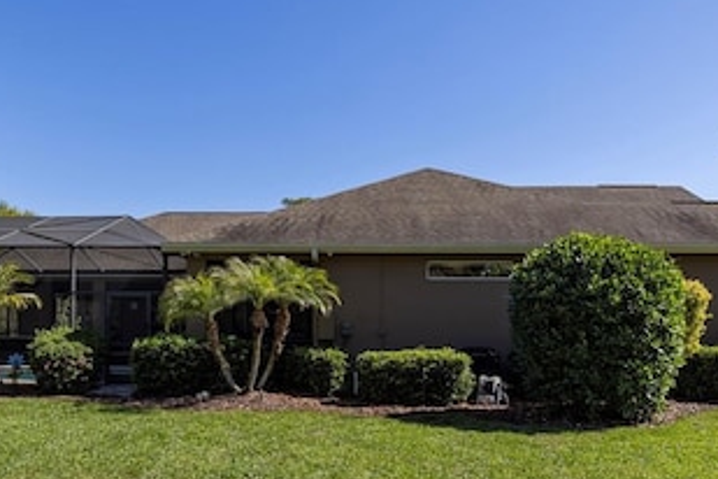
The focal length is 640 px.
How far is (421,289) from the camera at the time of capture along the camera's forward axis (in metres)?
12.8

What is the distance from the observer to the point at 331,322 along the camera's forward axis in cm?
1279

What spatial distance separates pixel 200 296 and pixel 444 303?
16.8 feet

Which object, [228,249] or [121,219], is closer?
[228,249]

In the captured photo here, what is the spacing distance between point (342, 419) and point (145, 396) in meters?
4.07

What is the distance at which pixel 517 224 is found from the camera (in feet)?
44.6

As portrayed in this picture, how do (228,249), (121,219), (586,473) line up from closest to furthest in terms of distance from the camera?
(586,473)
(228,249)
(121,219)

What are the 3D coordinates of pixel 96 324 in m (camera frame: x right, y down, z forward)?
(-7.06, 2.36, 16.77)

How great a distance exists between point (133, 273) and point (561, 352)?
1121cm

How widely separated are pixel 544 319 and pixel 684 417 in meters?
2.53

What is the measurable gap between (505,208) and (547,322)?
606 centimetres

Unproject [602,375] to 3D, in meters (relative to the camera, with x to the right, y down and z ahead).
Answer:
(3.32, 1.90, 8.60)

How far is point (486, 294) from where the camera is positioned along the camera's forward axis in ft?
42.3

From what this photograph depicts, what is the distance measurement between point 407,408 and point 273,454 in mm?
3642

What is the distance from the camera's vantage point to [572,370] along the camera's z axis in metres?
8.69

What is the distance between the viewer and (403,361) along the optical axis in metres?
10.0

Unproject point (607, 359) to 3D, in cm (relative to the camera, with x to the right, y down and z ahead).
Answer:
(336, 167, 859)

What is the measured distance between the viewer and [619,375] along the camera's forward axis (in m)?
8.51

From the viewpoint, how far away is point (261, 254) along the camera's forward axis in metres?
12.5

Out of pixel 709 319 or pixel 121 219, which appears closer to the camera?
pixel 709 319

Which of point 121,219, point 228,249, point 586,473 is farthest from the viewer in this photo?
point 121,219

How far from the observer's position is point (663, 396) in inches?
347
